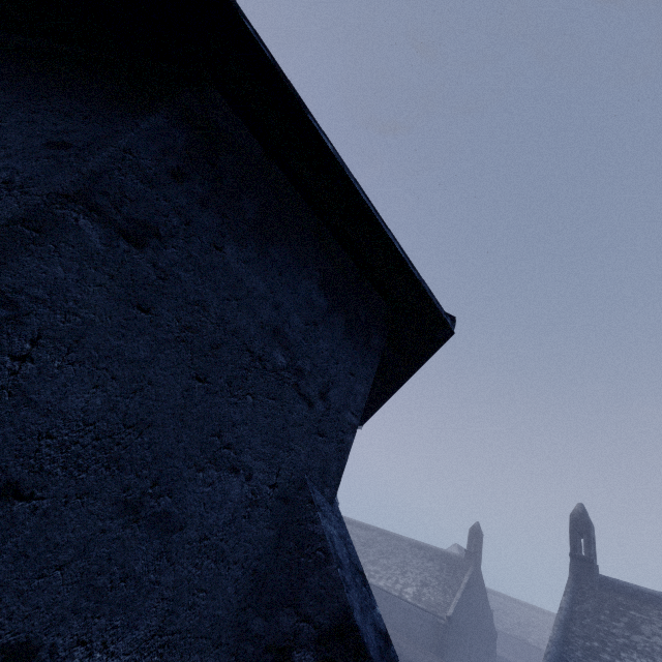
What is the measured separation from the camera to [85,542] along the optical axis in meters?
1.72

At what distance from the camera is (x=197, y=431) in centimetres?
220

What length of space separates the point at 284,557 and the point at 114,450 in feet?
4.82

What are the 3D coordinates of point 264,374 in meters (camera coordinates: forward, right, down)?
(2.64, -0.53, 0.35)

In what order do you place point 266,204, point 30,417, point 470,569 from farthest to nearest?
1. point 470,569
2. point 266,204
3. point 30,417

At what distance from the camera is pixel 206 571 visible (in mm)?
2135

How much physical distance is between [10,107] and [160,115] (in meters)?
1.08

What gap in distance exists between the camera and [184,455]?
2127 millimetres

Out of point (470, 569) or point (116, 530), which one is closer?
point (116, 530)

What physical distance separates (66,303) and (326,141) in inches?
79.9

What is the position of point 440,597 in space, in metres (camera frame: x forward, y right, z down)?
(34.50, 11.37, 27.76)

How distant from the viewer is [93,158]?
6.47 ft

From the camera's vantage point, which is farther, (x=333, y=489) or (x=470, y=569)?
(x=470, y=569)

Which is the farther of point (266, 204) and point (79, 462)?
point (266, 204)

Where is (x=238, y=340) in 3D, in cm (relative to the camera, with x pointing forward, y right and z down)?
(251, -70, 7)

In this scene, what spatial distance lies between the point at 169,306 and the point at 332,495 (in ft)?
7.06

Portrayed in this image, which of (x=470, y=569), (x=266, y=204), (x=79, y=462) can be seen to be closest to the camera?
(x=79, y=462)

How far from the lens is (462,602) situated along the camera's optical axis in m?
34.1

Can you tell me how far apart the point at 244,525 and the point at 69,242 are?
2123 millimetres

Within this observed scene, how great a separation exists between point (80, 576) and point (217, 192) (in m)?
2.50

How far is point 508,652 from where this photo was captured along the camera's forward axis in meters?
60.6

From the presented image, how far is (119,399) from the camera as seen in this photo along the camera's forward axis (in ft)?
6.25

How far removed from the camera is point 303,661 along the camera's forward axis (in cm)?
207
